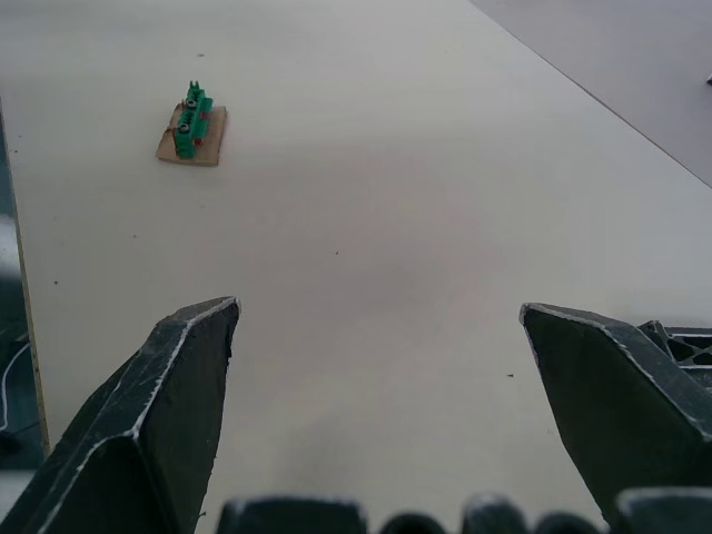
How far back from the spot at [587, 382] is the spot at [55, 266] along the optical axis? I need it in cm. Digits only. 10.0
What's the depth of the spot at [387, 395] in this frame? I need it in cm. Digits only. 15.1
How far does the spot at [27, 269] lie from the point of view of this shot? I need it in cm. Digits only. 17.5
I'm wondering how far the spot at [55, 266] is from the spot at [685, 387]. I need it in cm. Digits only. 20.8
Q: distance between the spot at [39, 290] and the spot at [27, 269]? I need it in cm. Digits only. 1.3
